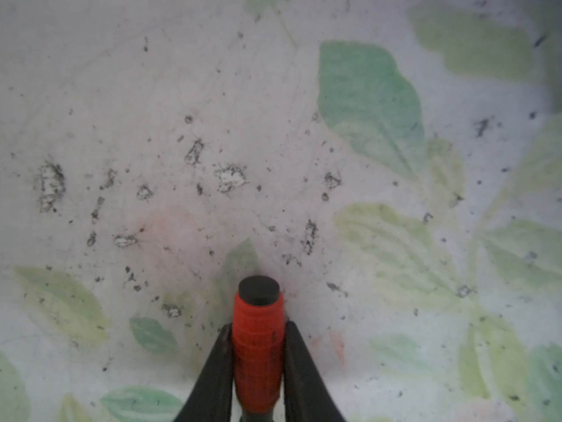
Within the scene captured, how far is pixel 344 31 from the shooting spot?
8.1 cm

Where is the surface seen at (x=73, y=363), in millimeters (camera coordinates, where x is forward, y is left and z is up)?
(95, 88, -61)

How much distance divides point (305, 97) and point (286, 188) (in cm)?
3.1

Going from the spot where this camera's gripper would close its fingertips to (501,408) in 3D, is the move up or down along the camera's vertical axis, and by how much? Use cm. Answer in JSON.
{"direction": "down", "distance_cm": 2.7}

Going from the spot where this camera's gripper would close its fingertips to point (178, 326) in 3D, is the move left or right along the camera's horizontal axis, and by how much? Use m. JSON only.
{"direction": "left", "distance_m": 0.033}

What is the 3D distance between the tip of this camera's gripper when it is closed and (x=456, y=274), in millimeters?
80

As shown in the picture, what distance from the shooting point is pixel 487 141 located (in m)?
0.090

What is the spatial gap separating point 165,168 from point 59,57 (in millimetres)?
51

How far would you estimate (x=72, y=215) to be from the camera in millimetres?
85

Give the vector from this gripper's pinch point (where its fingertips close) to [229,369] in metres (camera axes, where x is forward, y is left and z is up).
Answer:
(-0.023, 0.007, 0.003)

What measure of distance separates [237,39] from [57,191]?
0.085 meters

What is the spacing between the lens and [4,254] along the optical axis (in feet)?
0.280

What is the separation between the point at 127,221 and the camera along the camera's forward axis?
0.086 metres

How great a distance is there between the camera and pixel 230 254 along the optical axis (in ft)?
0.299

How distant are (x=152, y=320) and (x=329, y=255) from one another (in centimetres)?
7.5

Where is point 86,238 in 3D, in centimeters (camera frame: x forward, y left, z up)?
(8.6, 7.6, -1.0)

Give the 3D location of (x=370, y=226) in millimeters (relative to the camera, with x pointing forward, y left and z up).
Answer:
(92, -33, -5)

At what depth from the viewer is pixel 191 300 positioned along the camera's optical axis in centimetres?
9.3

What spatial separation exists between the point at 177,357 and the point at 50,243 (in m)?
0.066

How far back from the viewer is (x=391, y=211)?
92 mm

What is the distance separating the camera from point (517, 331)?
0.336 feet

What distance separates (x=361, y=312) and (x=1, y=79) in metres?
0.157
